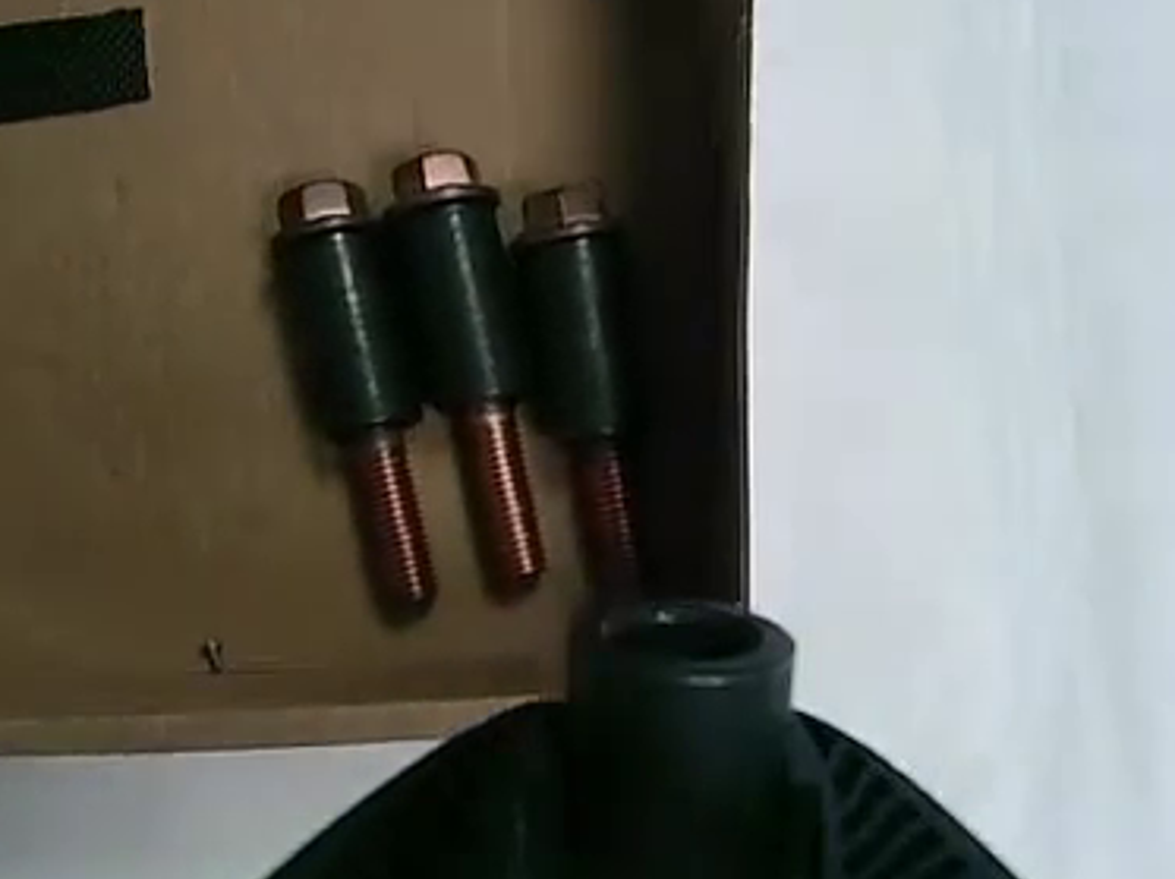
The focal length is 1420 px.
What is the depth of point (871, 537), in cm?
25.3
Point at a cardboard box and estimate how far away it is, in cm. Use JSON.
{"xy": [1, 458], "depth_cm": 25.8}
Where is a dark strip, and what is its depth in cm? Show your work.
Pixel: (29, 70)
Edges: (12, 27), (23, 120)
Apparent span = sqrt((23 - 12)**2 + (120 - 27)**2) = 94 px
Physical span ~ 1.7 cm
Depth = focal length * physical span / apparent span = 1420 * 1.7 / 94 = 25.7 cm
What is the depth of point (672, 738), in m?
0.125
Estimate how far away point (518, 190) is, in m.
0.255
